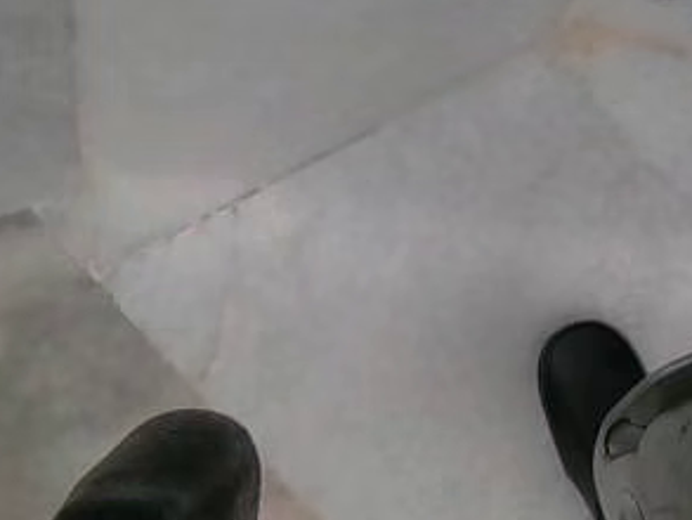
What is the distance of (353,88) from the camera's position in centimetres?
64.6

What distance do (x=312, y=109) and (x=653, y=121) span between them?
0.220m

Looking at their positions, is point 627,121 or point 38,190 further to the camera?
point 38,190

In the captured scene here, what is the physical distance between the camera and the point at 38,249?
67.8 cm

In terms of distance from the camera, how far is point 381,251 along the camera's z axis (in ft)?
2.102

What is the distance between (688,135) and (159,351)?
37.6 centimetres

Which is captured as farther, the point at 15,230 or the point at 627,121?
the point at 15,230

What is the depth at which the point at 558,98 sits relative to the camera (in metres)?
0.625

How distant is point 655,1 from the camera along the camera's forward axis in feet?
2.023

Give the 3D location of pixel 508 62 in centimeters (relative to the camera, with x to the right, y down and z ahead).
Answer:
(10.7, -12.6, 63.1)

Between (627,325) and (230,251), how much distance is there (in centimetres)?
26.6

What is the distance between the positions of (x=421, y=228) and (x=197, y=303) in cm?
15.8

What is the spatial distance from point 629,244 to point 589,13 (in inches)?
5.89

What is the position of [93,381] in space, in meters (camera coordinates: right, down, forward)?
(-0.169, 0.084, 0.671)

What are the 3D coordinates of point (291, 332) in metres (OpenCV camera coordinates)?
(-0.034, 0.049, 0.649)

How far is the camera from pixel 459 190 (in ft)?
2.080

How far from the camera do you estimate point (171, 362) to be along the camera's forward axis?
0.662 meters

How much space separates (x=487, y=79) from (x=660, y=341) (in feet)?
0.668

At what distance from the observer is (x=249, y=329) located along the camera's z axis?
2.144 ft

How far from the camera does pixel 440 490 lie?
2.061 feet
